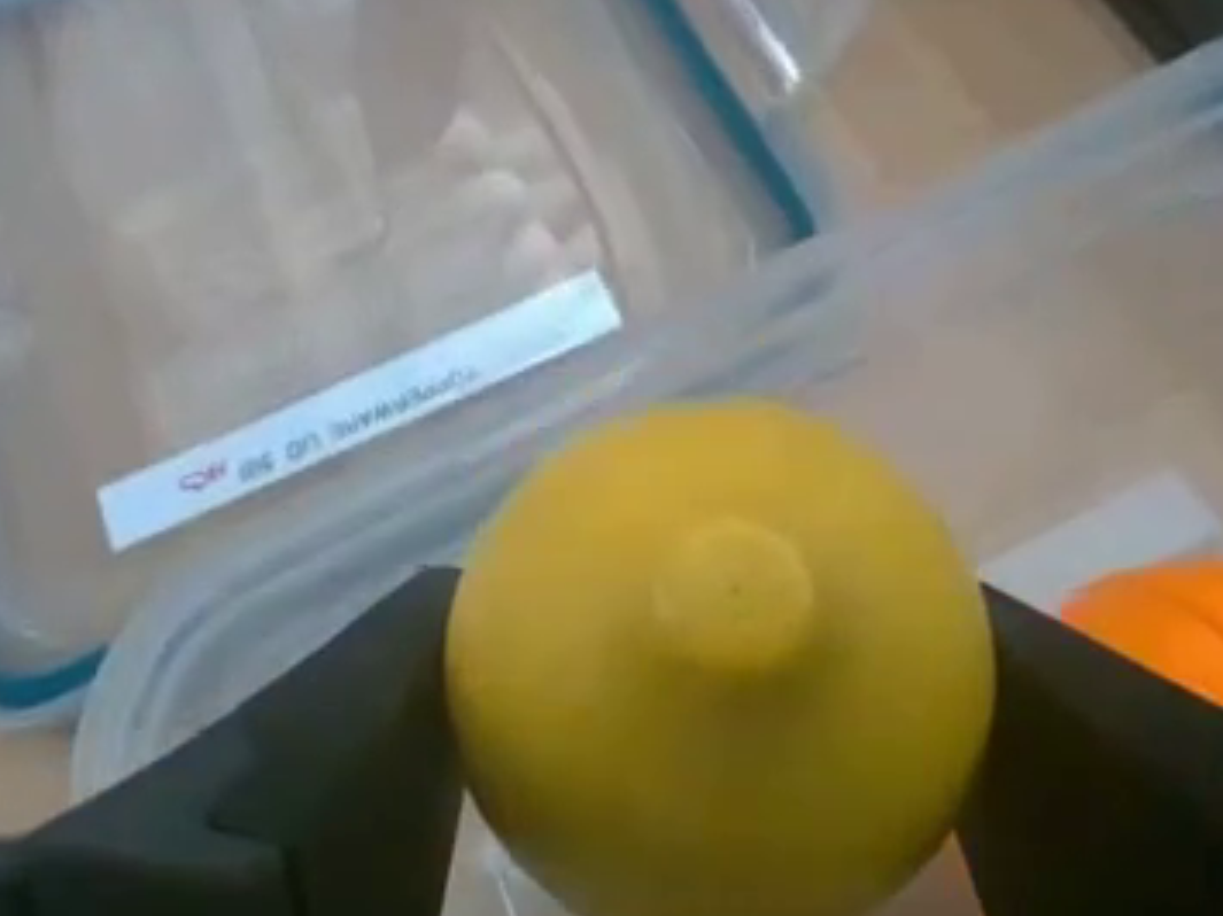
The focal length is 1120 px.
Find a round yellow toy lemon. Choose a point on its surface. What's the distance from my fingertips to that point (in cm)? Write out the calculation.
Where the fingertips would meet: at (698, 659), depth ≈ 10.9 cm
Round yellow toy lemon: at (718, 631), depth ≈ 7.5 cm
Forward = object depth - fingertip depth = 7.5 - 10.9 = -3.4 cm
Right of the fingertips ≈ -0.2 cm
Down from the fingertips ≈ -0.8 cm
Total distance = √(forward² + right² + down²) = √((-3.4)² + (-0.2)² + (-0.8)²) = 3.5 cm
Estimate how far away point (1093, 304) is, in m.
0.185
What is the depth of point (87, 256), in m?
0.212
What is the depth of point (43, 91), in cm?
22.9
